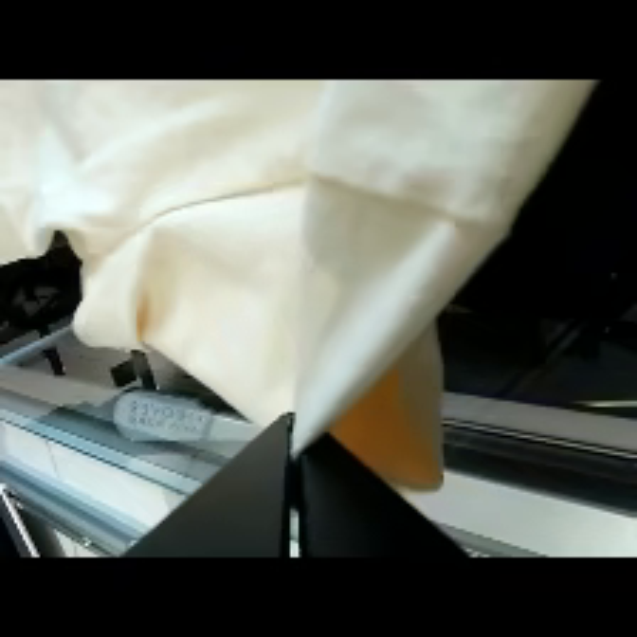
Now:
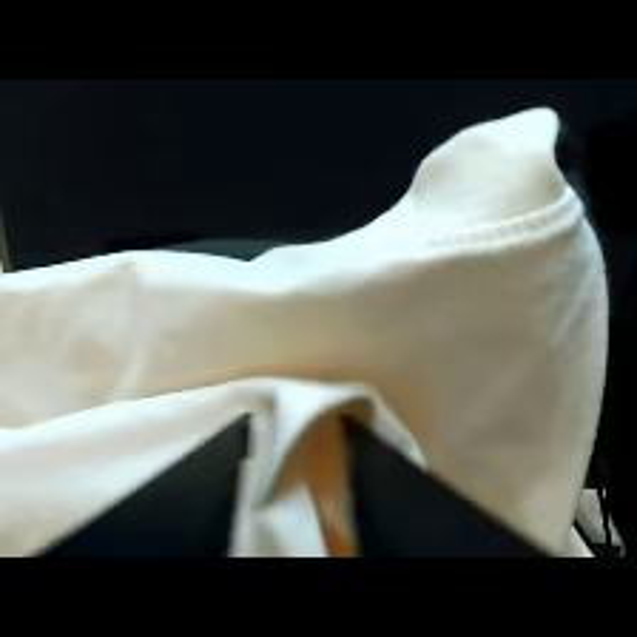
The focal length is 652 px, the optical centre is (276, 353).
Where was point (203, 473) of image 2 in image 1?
on the gripper
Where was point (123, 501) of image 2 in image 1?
on the gripper
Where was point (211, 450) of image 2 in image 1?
on the gripper
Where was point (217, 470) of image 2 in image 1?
on the gripper
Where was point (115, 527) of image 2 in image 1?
on the gripper
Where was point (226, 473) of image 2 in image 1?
on the gripper
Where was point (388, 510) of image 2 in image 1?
on the gripper
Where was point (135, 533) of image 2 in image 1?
on the gripper
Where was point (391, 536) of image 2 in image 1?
on the gripper
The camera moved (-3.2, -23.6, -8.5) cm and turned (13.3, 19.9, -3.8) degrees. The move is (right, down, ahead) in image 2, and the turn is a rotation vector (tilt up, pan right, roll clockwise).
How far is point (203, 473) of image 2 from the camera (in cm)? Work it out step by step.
Match in image 1: it moves with the camera, so can't triangulate
Estimated depth: about 13.0 cm
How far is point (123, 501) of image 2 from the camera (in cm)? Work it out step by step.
Match in image 1: it moves with the camera, so can't triangulate
Estimated depth: about 11.6 cm
